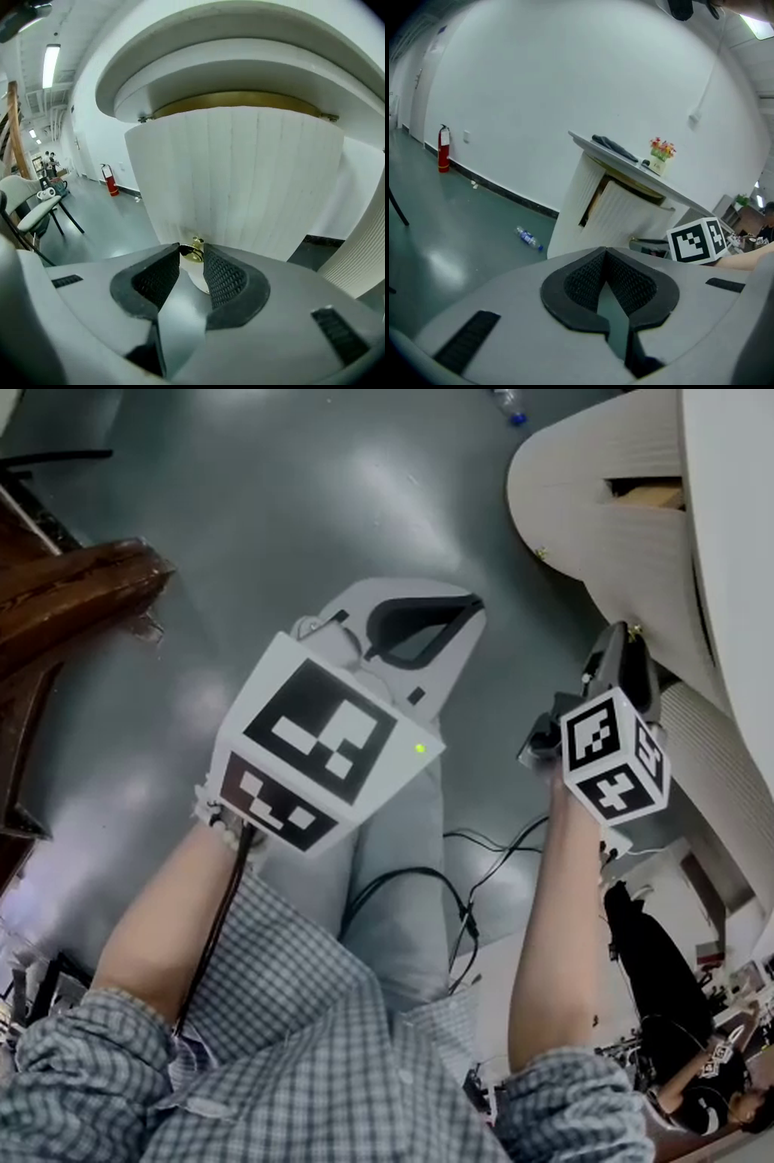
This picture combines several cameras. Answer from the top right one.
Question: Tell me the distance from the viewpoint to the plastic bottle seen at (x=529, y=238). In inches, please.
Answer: 29.3 inches

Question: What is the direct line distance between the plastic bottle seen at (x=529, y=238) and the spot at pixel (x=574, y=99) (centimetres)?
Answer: 96.4 centimetres

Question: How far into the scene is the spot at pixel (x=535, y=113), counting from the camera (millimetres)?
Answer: 687 millimetres

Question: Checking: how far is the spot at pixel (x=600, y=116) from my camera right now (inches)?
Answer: 25.6 inches

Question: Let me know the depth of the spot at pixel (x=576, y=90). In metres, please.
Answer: 0.598 metres

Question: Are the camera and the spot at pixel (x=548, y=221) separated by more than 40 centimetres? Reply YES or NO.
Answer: YES

